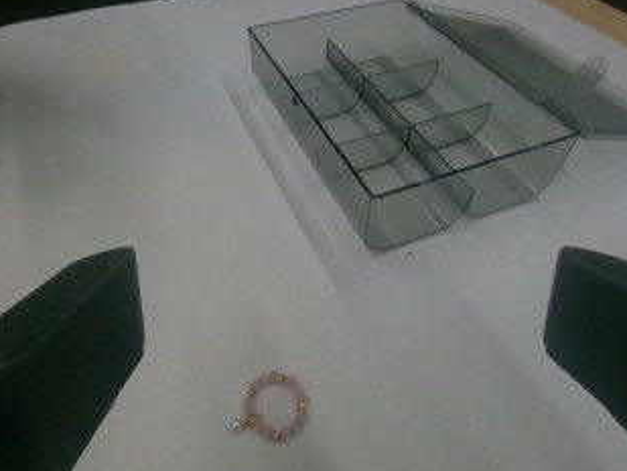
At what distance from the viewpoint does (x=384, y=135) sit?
261mm

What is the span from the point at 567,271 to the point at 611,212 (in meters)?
0.215

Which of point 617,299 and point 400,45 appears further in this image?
point 400,45

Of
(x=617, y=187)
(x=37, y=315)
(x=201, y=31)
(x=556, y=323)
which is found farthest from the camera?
(x=201, y=31)

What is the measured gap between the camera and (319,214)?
0.831ft

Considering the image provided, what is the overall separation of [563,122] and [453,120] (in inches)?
2.37

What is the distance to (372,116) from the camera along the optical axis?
1.007ft

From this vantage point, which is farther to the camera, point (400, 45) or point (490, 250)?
point (400, 45)

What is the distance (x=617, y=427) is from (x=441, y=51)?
0.247 meters

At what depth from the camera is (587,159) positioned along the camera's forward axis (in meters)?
0.290

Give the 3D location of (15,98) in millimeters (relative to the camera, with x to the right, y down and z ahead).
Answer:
(-226, -104, 322)

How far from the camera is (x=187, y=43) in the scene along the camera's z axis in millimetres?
382

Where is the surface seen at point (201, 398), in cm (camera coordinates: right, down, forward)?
(-4.7, 6.8, 18.2)

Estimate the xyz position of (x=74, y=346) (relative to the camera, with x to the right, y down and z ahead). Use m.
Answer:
(-0.036, 0.017, 0.065)

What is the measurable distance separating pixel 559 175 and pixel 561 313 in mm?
226

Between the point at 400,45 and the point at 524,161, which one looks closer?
the point at 524,161

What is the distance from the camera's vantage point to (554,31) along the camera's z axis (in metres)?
0.407

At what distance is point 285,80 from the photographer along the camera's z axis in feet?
0.849

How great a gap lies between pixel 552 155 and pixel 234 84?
0.228 metres

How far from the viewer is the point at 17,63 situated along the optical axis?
35.3cm

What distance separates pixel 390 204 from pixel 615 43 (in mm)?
334

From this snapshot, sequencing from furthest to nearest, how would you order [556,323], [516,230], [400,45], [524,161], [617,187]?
[400,45]
[617,187]
[516,230]
[524,161]
[556,323]

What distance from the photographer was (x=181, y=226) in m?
0.244
